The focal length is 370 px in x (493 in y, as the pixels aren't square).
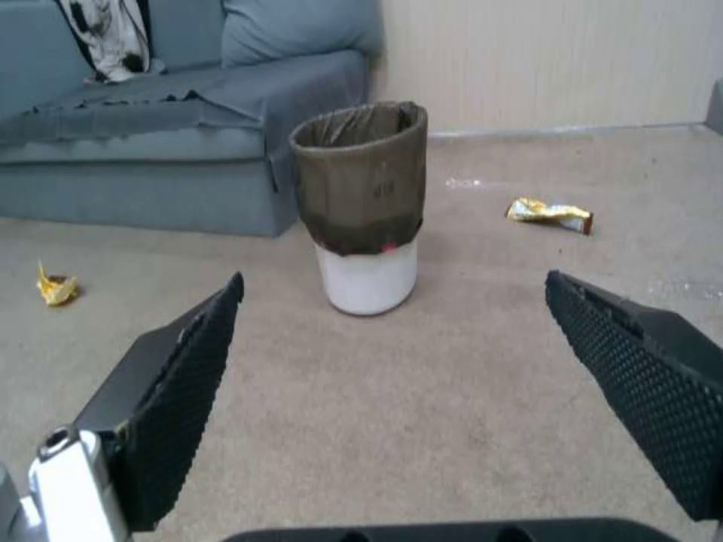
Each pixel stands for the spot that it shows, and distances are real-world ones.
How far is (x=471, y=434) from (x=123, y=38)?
183.3 cm

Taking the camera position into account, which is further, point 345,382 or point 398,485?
point 345,382

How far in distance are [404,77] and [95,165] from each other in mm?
1145

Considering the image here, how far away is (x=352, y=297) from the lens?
0.709 metres

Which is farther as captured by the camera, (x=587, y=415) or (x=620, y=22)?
(x=620, y=22)

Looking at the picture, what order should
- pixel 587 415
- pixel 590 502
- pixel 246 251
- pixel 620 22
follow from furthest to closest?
pixel 620 22, pixel 246 251, pixel 587 415, pixel 590 502

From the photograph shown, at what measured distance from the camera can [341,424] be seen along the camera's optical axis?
1.704 ft

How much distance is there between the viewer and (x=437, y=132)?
1.576m

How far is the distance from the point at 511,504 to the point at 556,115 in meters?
1.343

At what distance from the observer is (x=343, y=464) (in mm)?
473

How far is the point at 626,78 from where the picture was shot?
1.313 metres

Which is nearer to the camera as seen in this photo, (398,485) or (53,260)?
(398,485)

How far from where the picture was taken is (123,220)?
1206 millimetres

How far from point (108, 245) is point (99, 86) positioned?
2.302 feet

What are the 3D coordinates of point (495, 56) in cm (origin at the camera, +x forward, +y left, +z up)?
(140.7, -52.1, 63.9)

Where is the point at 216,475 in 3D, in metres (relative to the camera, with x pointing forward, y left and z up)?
(0.489, 0.191, -0.198)

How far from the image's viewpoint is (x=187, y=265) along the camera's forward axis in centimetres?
94.9

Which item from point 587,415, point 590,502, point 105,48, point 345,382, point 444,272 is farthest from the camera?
point 105,48

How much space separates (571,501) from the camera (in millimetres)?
415

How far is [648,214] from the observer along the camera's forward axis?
893 mm

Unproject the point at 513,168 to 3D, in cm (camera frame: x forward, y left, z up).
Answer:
(121.6, -50.6, 27.1)

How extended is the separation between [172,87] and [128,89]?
262mm

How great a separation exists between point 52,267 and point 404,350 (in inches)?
39.85
